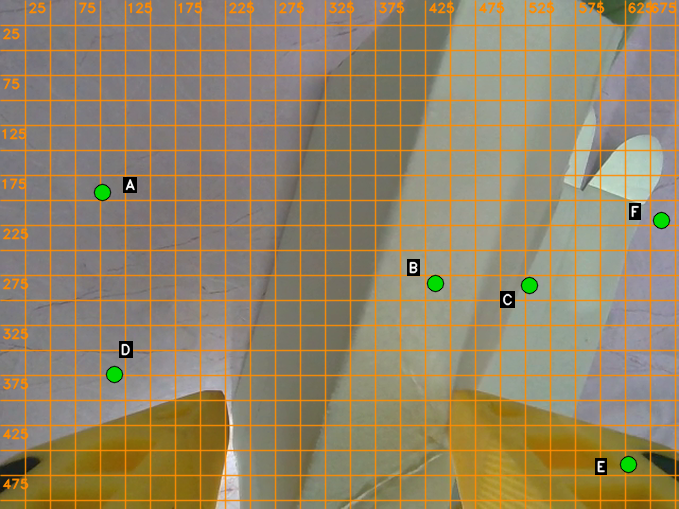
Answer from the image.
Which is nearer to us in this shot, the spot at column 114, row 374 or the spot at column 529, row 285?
The spot at column 114, row 374
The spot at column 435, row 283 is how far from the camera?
About 82mm
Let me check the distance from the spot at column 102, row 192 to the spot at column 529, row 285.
About 191mm
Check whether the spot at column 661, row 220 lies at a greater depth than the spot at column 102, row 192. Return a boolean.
True
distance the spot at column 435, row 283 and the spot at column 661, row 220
About 222mm
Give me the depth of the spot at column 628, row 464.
About 60mm
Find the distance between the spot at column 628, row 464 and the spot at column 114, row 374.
About 163mm
